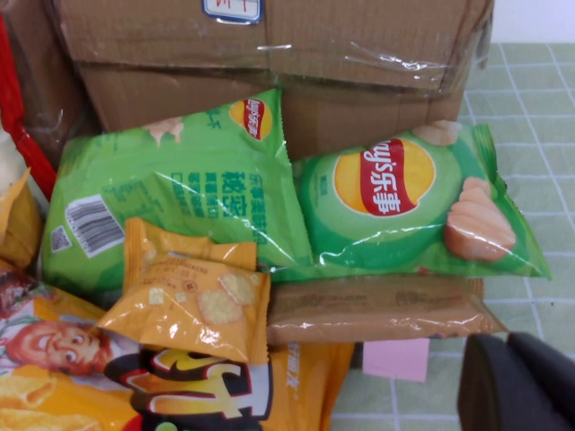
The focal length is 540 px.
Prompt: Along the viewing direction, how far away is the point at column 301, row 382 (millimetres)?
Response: 276 mm

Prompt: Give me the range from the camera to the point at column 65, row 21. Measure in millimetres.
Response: 372 mm

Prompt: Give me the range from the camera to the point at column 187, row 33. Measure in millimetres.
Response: 359 mm

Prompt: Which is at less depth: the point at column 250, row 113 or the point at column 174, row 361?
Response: the point at column 174, row 361

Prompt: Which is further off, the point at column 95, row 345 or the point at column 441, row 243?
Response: the point at column 441, row 243

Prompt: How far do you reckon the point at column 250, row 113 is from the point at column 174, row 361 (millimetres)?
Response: 172 mm

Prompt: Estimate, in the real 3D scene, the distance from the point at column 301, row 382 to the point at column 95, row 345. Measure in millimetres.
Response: 105 mm

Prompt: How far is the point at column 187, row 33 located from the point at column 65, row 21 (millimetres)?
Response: 88 mm

